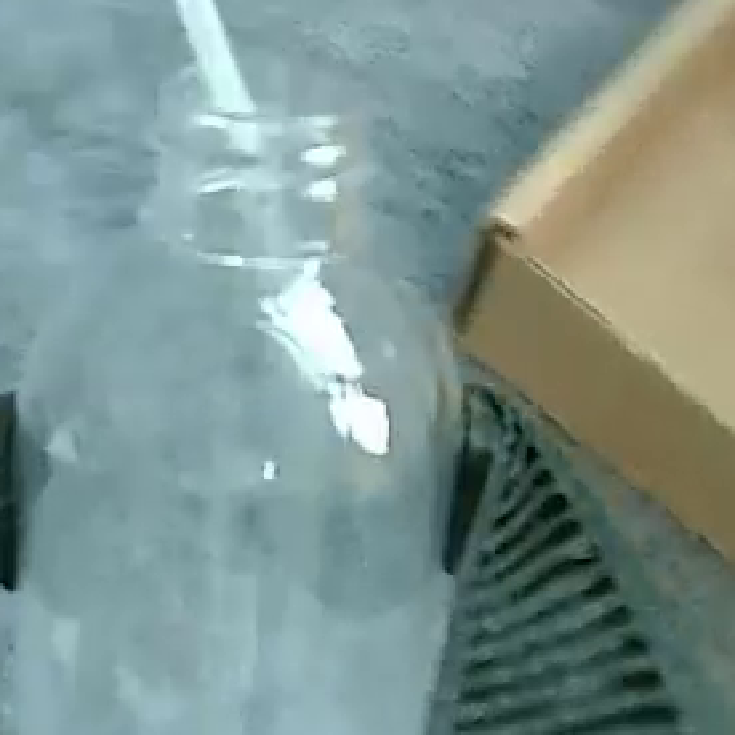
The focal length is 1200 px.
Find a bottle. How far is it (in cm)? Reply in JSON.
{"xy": [235, 443], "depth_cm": 12.0}
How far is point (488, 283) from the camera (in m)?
0.198
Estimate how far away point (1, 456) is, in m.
0.114
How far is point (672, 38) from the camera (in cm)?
20.9
